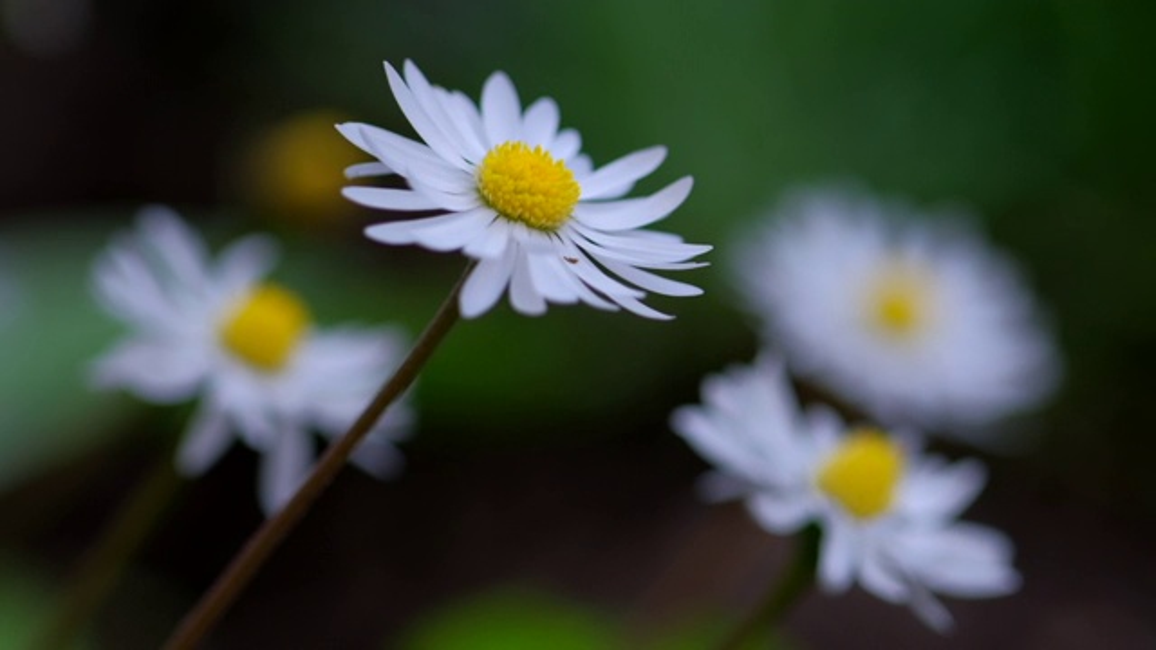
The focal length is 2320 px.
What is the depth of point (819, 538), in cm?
16.7
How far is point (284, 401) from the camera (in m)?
0.19
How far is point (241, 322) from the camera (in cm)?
18.9
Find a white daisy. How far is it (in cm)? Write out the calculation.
Pixel: (519, 199)
Edge pixels: (338, 127), (696, 289)
Span in pixels = sqrt((696 - 338)^2 + (289 - 127)^2) = 393 px
True span: about 2.4 cm
Distance = focal length * true span / span in pixels = 2320 * 2.4 / 393 = 14.2 cm
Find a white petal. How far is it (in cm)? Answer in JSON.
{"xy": [634, 208], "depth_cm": 14.7}
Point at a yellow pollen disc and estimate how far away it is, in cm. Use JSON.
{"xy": [528, 185], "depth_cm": 14.3}
